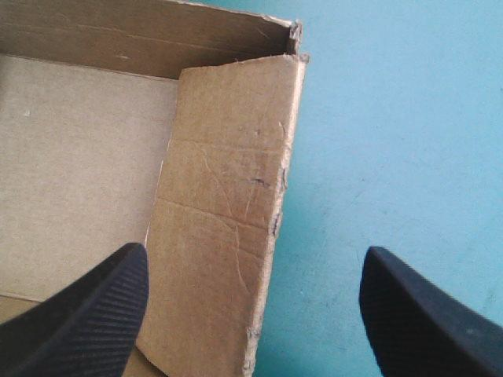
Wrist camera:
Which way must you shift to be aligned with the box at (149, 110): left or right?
I'm going with left.
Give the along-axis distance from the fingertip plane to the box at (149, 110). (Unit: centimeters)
18.1 cm ahead.
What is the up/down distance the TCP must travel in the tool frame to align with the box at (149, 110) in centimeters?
1.3 cm up relative to the gripper axis.
